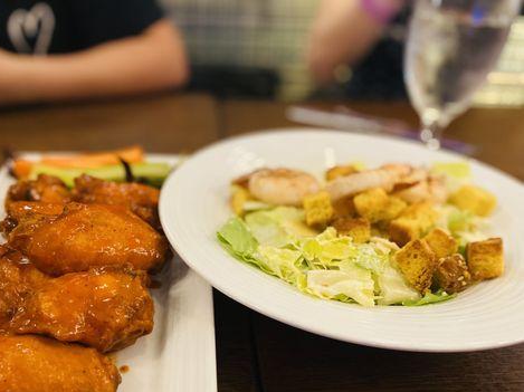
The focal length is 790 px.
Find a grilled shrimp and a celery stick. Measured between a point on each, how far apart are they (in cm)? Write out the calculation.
Grilled shrimp: pixel (367, 181), depth ~ 48.5 cm
Celery stick: pixel (78, 171), depth ~ 55.9 cm
Offset across the image ~ 19.0 cm
Depth offset = 55.9 - 48.5 = 7.4 cm
Straight-line distance = sqrt(offset across the image**2 + depth offset**2) = sqrt(19.0**2 + 7.4**2) = 20.4 cm
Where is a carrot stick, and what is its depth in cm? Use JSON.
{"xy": [82, 161], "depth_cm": 58.7}
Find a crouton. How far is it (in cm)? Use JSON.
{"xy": [417, 264], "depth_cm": 43.6}
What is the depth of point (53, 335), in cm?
39.4
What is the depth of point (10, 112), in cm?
76.0
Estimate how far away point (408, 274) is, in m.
0.438
